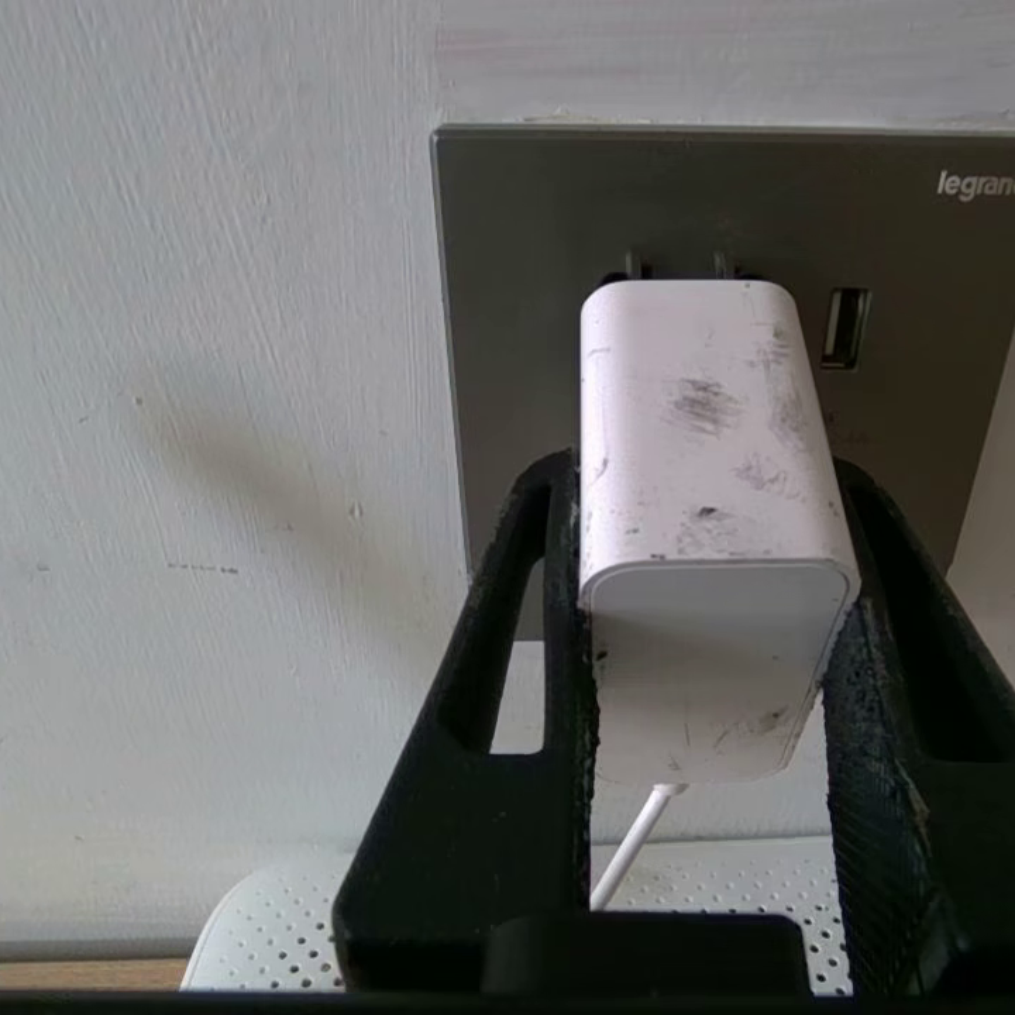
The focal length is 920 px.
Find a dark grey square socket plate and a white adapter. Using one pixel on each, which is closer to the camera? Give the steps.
Dark grey square socket plate: at (818, 209), depth ≈ 13.0 cm
White adapter: at (718, 568), depth ≈ 9.6 cm
Comparison: 9.6 < 13.0
Closer to the camera: white adapter
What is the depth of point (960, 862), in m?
0.07
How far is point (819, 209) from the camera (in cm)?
13.0
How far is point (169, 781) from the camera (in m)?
0.20
